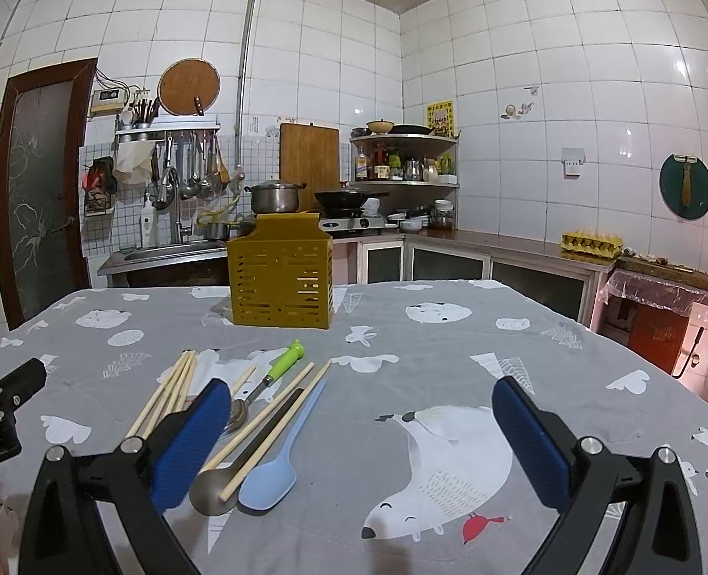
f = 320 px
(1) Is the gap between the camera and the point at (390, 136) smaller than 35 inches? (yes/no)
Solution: no
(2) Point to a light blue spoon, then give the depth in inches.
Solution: (277, 468), 7.7 inches
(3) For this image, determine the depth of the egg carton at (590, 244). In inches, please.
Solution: about 45.7 inches
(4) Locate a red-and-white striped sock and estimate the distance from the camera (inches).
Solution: can't see any red-and-white striped sock
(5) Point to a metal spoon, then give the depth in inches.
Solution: (235, 468), 7.5 inches
